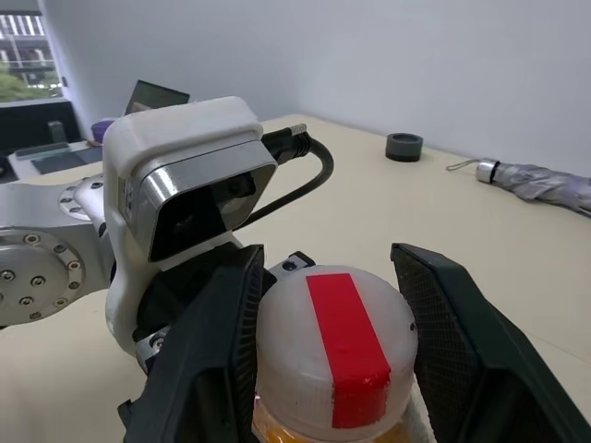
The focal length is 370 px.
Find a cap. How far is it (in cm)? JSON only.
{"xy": [333, 346], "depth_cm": 7.5}
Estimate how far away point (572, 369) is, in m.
0.27
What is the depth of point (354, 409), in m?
0.07
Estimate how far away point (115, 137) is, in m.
0.10
